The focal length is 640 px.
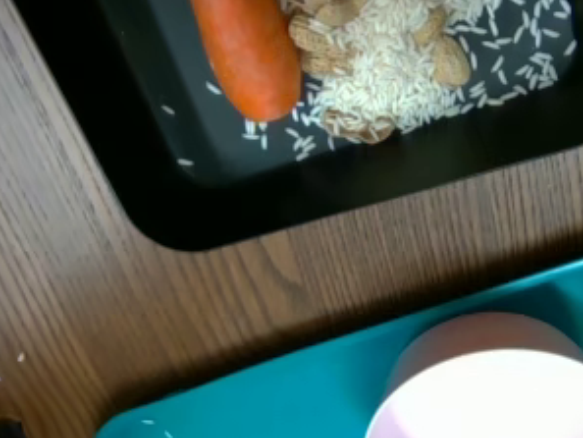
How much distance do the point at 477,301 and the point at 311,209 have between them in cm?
9.1

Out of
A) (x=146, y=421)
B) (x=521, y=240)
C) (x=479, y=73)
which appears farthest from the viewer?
(x=146, y=421)

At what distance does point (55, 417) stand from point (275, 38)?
248 mm

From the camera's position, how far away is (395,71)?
0.775 feet

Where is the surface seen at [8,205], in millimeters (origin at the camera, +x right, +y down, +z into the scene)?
(-127, -6, 297)

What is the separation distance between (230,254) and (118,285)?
0.059 meters

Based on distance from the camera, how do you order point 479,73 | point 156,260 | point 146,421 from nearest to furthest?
1. point 479,73
2. point 156,260
3. point 146,421

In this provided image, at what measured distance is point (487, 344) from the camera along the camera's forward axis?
0.829 ft

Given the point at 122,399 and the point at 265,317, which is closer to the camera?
the point at 265,317

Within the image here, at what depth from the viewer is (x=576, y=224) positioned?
0.875ft

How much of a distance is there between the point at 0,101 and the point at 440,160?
18.2 centimetres

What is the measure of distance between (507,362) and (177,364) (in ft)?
0.537

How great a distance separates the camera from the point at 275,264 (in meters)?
0.294

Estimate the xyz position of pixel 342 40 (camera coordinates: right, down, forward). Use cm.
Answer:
(1.9, -6.3, 22.6)

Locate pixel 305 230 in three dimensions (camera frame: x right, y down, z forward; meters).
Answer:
(0.007, 0.005, 0.284)

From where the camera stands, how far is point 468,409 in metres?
0.311

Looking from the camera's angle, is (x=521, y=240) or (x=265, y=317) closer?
(x=521, y=240)

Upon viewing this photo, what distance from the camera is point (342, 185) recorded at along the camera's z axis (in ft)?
0.815

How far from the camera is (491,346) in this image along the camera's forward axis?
0.250 meters

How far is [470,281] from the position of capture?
28.6 centimetres

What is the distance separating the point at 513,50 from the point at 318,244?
0.115 meters

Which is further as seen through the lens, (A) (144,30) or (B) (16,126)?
(B) (16,126)

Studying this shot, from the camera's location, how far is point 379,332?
0.292 meters
